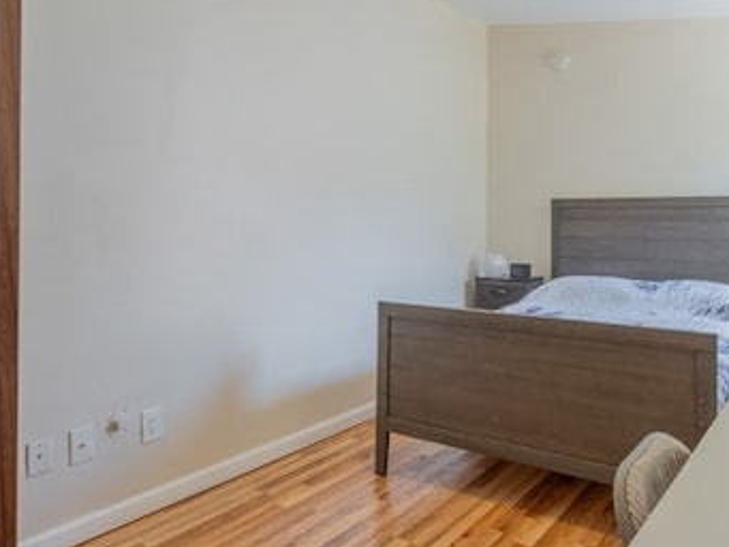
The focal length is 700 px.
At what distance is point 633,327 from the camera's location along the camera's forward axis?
2439 millimetres

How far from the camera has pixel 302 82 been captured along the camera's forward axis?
10.8 ft

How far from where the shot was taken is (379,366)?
3.15 m

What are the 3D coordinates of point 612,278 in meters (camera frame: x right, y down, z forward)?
(1.49, 0.03, 4.06)

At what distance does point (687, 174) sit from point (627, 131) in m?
0.48

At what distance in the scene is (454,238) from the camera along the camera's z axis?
180 inches

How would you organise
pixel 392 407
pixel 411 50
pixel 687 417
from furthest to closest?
pixel 411 50, pixel 392 407, pixel 687 417

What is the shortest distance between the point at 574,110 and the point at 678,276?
131cm

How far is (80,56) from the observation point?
2.43 meters

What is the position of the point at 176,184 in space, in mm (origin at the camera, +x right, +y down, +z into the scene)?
(-711, -349, 2780)

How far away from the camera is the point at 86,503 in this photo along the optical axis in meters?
2.60

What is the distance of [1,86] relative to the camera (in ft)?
3.18

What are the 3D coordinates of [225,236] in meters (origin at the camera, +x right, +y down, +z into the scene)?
(-0.56, -0.16, 3.00)

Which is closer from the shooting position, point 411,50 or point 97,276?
point 97,276

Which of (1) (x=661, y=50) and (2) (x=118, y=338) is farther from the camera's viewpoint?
(1) (x=661, y=50)

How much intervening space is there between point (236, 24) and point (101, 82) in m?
0.71

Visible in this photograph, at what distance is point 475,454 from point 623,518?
2.00 meters

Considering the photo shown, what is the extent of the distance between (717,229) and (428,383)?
227 cm

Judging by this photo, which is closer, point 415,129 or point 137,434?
point 137,434

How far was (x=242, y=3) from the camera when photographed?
2985mm

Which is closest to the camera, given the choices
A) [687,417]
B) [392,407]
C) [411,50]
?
[687,417]

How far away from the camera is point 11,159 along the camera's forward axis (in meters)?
1.00

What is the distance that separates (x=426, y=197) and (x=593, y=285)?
1.14 m
